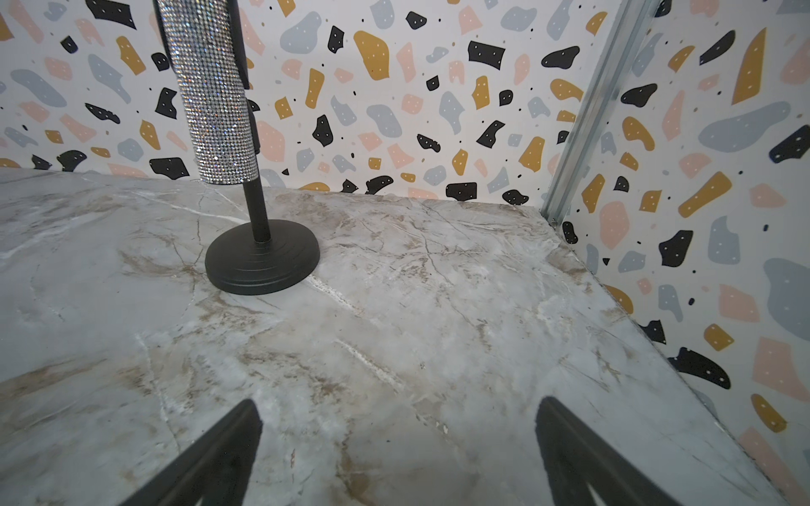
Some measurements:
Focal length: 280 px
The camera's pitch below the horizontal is 35°.
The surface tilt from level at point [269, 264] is 9°.
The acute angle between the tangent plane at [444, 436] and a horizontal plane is 0°.
